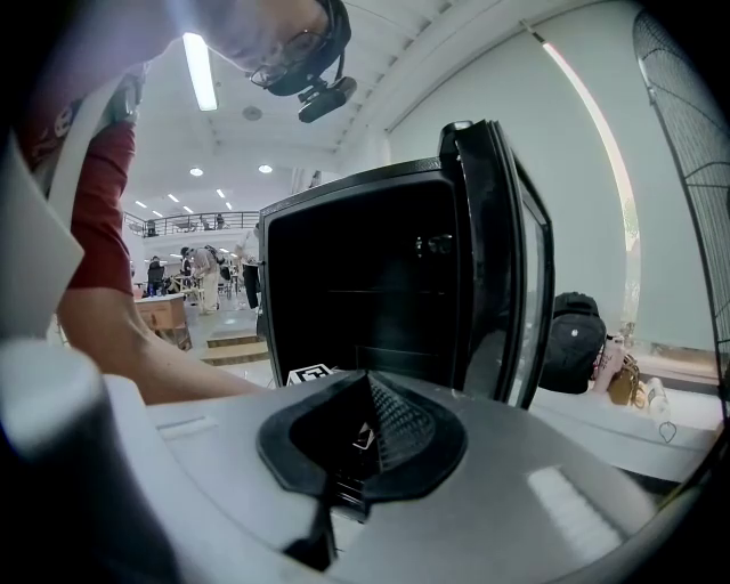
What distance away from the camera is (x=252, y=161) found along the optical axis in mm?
1915

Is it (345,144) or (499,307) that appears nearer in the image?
(499,307)

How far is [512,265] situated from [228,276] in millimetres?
4282

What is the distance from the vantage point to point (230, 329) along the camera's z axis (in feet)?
6.81

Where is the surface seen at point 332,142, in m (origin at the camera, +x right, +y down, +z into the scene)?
(-0.526, -2.172, 2.090)

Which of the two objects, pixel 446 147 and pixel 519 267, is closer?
pixel 519 267

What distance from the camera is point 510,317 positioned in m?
0.12

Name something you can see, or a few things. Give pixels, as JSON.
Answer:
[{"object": "wall", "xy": [502, 92]}, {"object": "unlit fridge", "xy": [365, 286]}]

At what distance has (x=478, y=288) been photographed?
0.444ft

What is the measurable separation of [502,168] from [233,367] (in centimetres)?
223.7

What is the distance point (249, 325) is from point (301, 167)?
100.80 inches

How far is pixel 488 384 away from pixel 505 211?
0.517 ft

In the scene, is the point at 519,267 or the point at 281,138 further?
the point at 281,138

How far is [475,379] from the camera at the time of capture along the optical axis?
0.14 metres

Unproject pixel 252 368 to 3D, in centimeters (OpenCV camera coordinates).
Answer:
(-117.8, 83.7, 147.2)

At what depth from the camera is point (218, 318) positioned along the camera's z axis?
96.51 inches

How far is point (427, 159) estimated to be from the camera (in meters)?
0.17

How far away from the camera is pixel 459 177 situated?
160 mm
